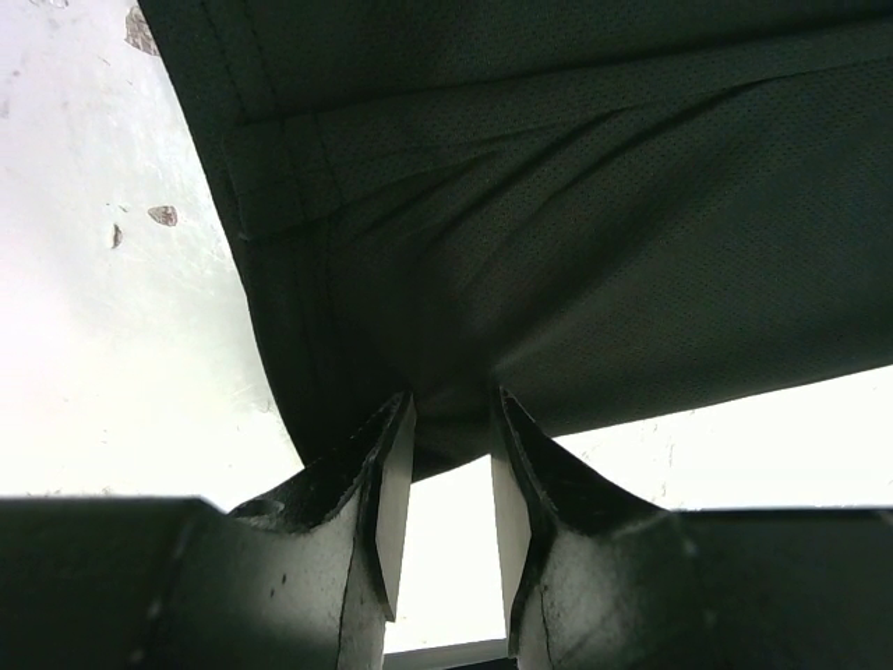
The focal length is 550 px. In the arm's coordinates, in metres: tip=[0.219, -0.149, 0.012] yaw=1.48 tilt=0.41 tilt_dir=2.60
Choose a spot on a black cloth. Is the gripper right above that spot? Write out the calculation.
Black cloth: at (611, 210)
Going straight down, the gripper lands at: (447, 404)
Offset right in the image ~ 0.041 m
Offset up in the image ~ 0.051 m
Image right, in the arm's axes = (cos(yaw), sin(yaw)) = (cos(1.48), sin(1.48)) = (0.091, 0.996)
Image up, in the arm's axes = (-sin(yaw), cos(yaw)) = (-0.996, 0.091)
Move = offset right * image right + offset up * image up = 0.041 * (0.091, 0.996) + 0.051 * (-0.996, 0.091) = (-0.047, 0.045) m
Target = tip + move = (0.219, -0.149) + (-0.047, 0.045) = (0.172, -0.104) m
Length of the move = sqrt((-0.047)**2 + 0.045**2) = 0.065 m
Lined up (within 0.02 m)? 0.065 >= 0.02, so no
